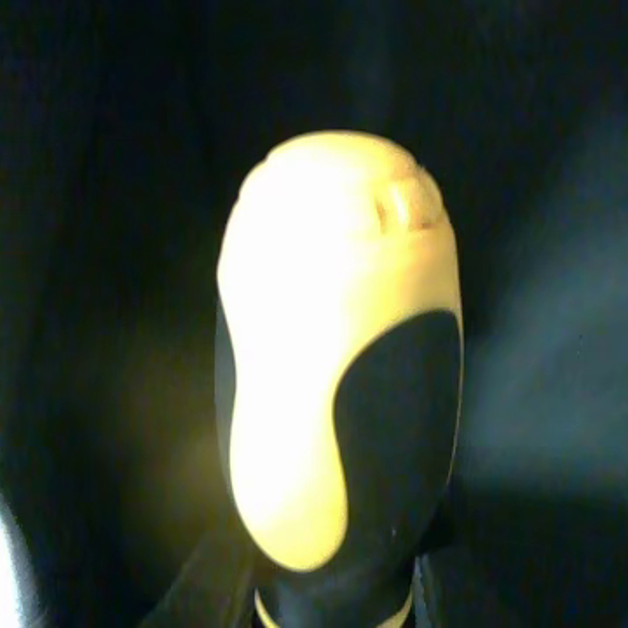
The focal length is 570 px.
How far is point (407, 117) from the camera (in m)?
0.116
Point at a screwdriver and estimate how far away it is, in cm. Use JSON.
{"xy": [341, 311], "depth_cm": 6.0}
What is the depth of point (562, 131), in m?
0.113
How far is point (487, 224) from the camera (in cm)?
12.0
